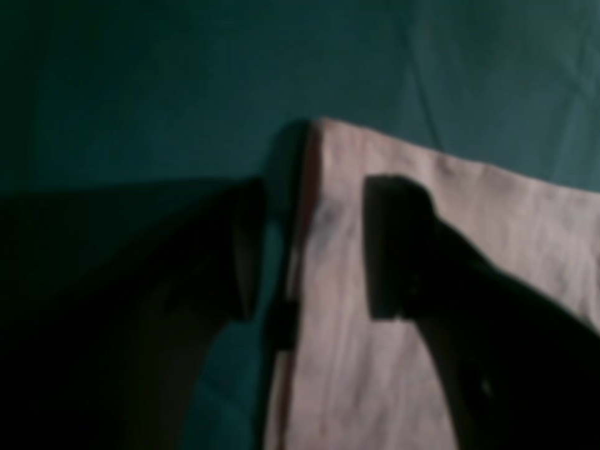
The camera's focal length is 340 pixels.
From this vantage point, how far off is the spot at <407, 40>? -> 0.139 m.
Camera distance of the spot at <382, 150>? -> 0.142 m.
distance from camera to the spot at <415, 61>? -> 0.143 m.
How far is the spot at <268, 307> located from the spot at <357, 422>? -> 0.087 m.
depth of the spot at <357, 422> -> 0.170 m.
